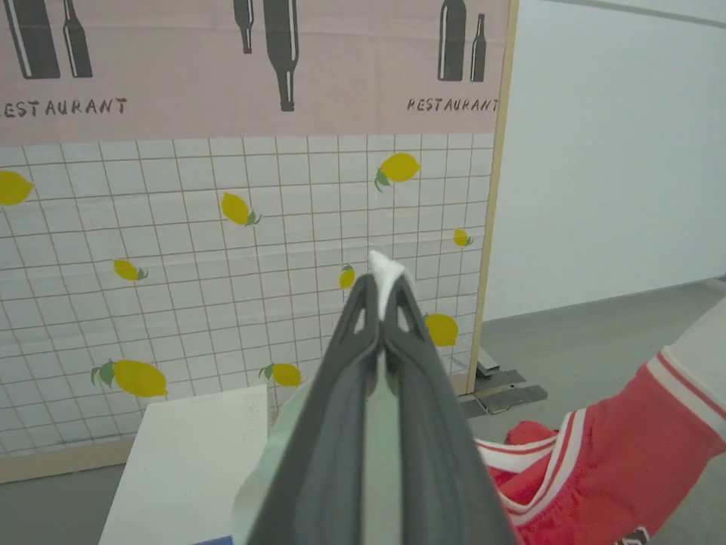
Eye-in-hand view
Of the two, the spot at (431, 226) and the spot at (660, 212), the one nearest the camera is the spot at (431, 226).
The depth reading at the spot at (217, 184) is 57.2 cm.
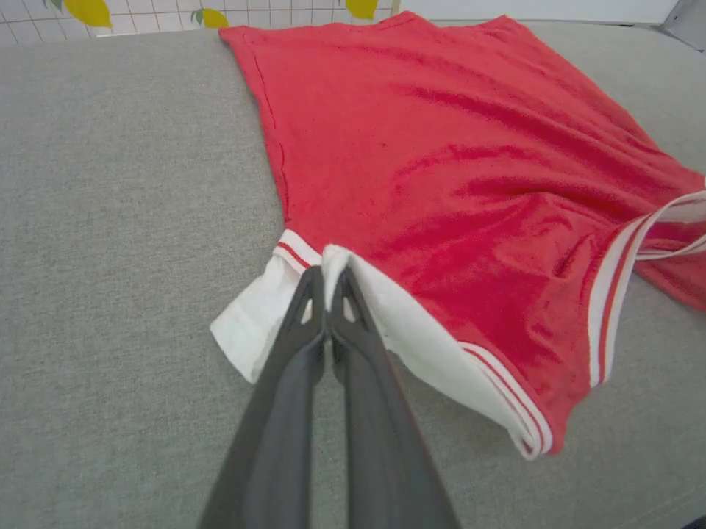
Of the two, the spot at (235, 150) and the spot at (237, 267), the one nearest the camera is the spot at (237, 267).
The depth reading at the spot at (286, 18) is 79.1 cm.
